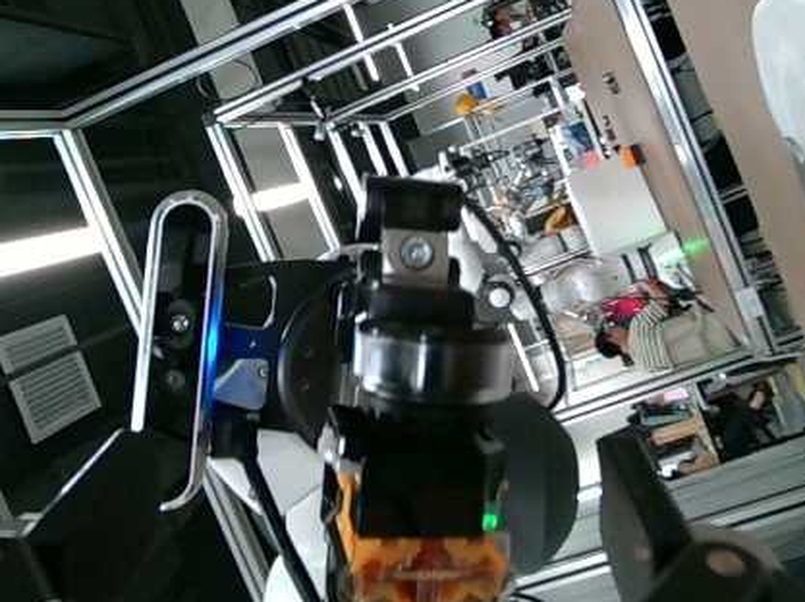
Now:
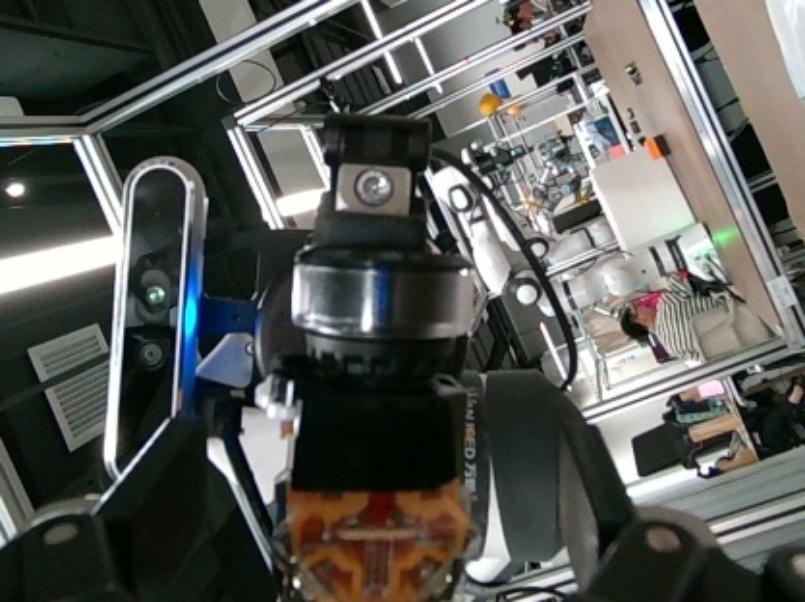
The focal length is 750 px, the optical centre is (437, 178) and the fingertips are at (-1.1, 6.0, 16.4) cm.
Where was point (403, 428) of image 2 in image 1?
[452, 482]
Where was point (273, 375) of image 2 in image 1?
[330, 428]
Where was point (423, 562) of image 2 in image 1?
[466, 600]
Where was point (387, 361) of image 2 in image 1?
[439, 424]
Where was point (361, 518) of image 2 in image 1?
[415, 561]
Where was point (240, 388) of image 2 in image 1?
[254, 411]
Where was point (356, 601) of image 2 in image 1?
out of view
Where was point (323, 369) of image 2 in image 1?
[378, 426]
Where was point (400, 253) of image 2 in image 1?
[450, 327]
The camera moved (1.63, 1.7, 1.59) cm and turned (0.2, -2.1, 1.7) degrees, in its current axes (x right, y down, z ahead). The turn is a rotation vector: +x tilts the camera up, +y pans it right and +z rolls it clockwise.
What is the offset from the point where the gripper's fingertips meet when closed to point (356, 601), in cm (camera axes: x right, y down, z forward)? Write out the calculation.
Same point in image 1: out of view, so can't triangulate
Depth ≈ 14.6 cm
Right of the camera = (x - centre x) · depth / focal length = (356 - 437) · 14.6 / 750 = -1.6 cm
Down from the camera = (y - centre y) · depth / focal length = (601 - 178) · 14.6 / 750 = 8.2 cm
From the fingertips = (right, down, depth) - fingertips = (-1.6, 8.2, 14.6) - (-1.1, 6.0, 16.4) = (-0.5, 2.2, -1.8) cm
Would the fingertips close on that exact spot? no
